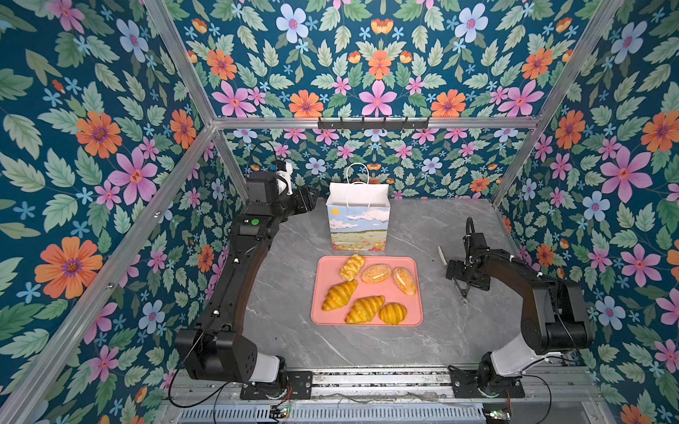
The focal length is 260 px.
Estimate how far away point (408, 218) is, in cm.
116.6
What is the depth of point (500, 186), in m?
1.184
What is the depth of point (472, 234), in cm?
78.7
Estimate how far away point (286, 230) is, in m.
1.135
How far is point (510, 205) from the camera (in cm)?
117.0
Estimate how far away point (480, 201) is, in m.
1.249
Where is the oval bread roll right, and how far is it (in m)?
(405, 282), 0.915 m
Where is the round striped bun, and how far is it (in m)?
(393, 313), 0.846 m
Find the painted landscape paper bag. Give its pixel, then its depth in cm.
(359, 209), 85.9 cm
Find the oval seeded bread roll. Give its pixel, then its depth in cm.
(374, 274), 93.8 cm
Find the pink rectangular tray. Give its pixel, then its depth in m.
(387, 292), 0.938 m
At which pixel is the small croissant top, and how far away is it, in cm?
(349, 271), 94.8 cm
